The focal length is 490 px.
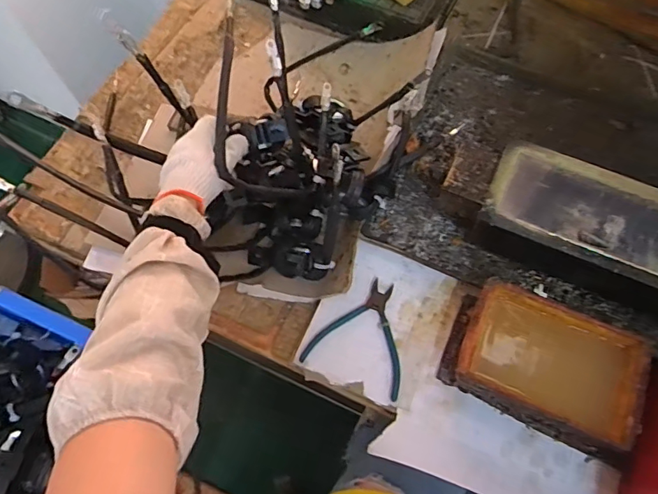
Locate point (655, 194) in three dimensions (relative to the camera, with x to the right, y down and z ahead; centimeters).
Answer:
(43.3, -6.9, 60.9)

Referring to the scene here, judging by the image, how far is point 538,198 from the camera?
61.1 cm

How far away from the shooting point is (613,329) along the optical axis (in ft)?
1.820

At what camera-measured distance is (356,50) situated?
85.5 cm

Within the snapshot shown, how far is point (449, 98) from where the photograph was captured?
30.86 inches

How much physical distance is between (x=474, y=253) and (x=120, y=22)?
3.797 ft

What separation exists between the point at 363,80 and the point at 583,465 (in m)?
0.655

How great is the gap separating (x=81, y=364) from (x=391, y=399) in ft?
1.208

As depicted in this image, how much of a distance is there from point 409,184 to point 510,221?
18.1 centimetres

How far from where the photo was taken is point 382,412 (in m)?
0.591

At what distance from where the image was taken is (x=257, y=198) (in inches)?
25.28

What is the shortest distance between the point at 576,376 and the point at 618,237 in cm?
20.4

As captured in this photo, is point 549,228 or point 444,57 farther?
point 444,57

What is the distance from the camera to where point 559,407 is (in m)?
0.660

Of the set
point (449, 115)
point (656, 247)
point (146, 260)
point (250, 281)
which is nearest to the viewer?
point (146, 260)

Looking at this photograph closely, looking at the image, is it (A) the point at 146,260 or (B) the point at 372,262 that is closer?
(A) the point at 146,260

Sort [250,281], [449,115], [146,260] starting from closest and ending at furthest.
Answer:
[146,260]
[250,281]
[449,115]

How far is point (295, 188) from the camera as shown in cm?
60.9

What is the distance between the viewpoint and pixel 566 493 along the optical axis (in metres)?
0.542

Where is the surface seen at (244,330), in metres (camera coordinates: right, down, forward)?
(-0.112, 0.112, 0.666)

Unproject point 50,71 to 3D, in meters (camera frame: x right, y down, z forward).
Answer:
(-0.765, -0.484, 1.417)

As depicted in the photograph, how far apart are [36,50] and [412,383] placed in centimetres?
136.6

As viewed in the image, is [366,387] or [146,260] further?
[366,387]
